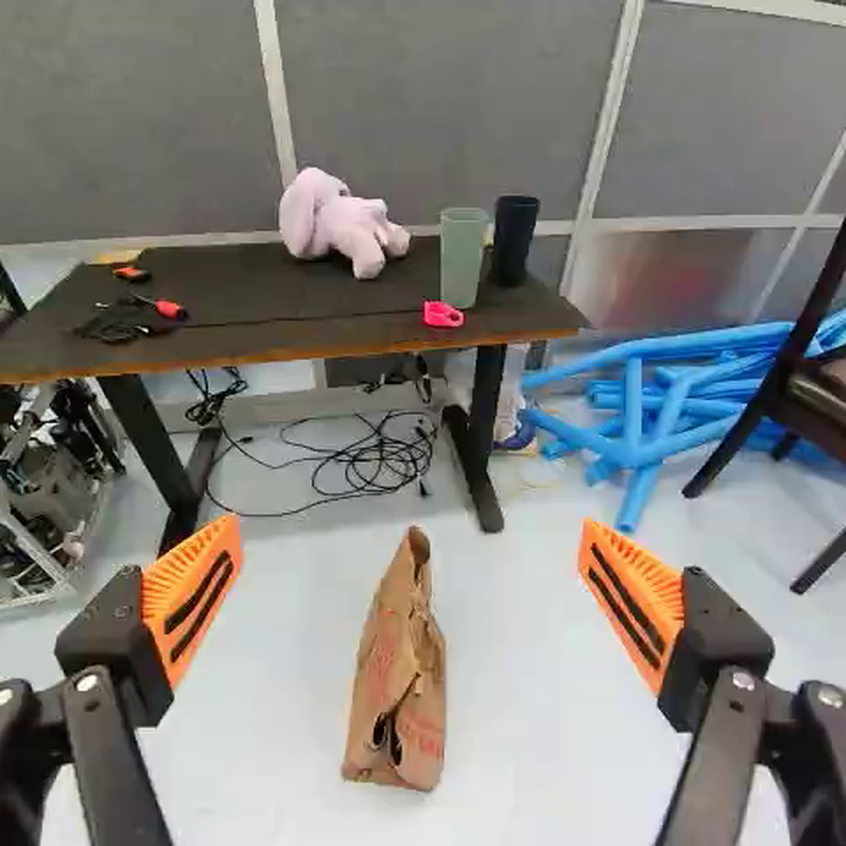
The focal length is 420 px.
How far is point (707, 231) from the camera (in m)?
1.39
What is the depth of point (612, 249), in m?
1.38
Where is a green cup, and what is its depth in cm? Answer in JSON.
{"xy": [462, 258], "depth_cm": 78.7}
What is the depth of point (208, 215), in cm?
115.3
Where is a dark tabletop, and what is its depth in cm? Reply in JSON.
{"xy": [238, 282], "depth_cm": 95.5}
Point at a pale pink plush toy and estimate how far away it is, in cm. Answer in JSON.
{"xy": [341, 226], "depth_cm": 96.0}
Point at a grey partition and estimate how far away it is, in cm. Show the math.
Pixel: (448, 104)
Opposite edges: (291, 111), (598, 111)
Apparent span = 598 - 291 = 307 px
Actual span ~ 80.3 cm
Depth = focal length * actual span / apparent span = 420 * 80.3 / 307 = 109.9 cm
